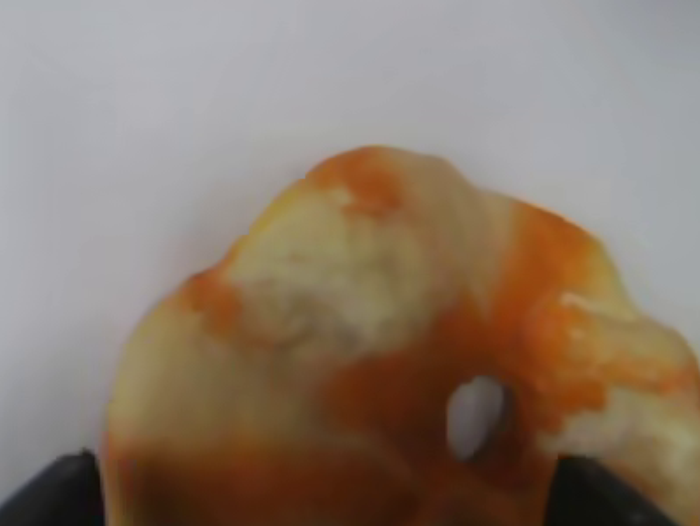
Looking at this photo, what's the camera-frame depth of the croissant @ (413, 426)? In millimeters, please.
I'd say 124 mm.
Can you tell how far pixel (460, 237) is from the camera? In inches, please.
5.1 in, roughly.
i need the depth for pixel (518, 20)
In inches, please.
Close to 5.9 in.
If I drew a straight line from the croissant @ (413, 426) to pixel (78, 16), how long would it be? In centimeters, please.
They're about 8.4 cm apart.
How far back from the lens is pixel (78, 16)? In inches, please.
About 5.5 in from the camera.
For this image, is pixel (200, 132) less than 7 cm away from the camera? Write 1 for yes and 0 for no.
0
